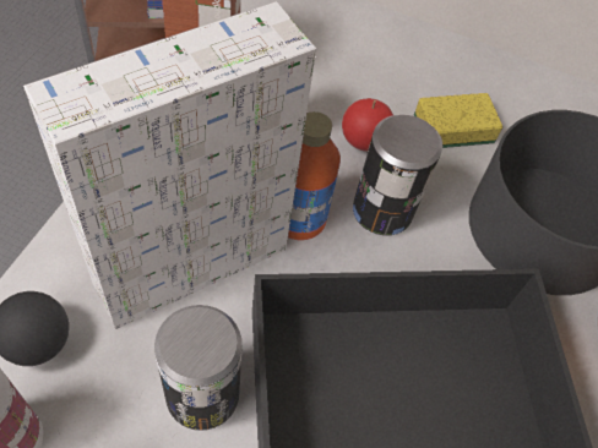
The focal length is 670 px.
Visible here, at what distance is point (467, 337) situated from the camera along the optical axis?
65.6 cm

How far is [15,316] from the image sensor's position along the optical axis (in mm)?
554

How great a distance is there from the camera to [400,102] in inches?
32.49

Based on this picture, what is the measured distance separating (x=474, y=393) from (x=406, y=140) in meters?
0.24

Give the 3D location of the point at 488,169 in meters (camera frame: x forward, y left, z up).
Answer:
(0.692, -0.192, 0.055)

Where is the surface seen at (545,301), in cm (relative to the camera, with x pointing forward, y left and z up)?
(60.3, -21.9, -6.9)

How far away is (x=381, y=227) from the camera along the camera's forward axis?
697 mm

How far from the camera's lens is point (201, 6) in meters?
0.68

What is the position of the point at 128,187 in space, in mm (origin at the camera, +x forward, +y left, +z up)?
(473, 121, 26)

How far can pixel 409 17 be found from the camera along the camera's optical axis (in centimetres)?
91.3

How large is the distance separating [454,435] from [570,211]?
0.30 meters

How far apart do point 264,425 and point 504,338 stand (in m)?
0.27

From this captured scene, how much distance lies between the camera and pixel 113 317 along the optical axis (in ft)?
1.99

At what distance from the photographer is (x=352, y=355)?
0.63m

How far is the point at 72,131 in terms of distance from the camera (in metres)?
0.41

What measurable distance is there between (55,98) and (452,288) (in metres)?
0.39
